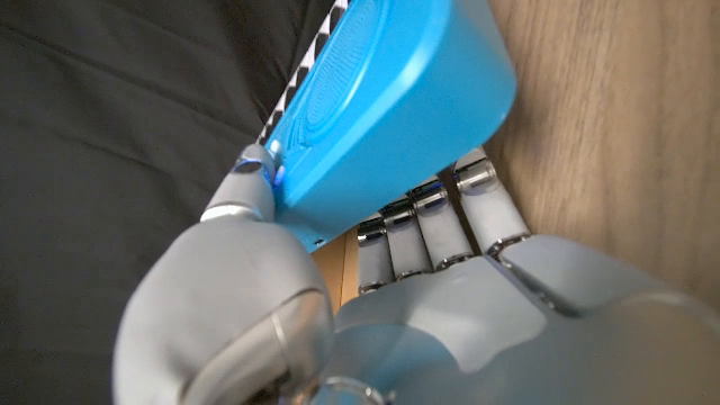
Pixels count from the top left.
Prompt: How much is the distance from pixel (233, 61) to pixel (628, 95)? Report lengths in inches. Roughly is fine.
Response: 20in

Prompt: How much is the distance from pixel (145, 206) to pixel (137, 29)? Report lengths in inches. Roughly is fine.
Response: 10in

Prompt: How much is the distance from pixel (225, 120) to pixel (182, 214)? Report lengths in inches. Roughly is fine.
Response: 7in

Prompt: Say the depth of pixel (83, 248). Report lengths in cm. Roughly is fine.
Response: 38cm

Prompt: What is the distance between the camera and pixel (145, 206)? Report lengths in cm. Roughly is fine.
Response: 41cm

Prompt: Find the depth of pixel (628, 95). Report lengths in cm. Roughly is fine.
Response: 9cm

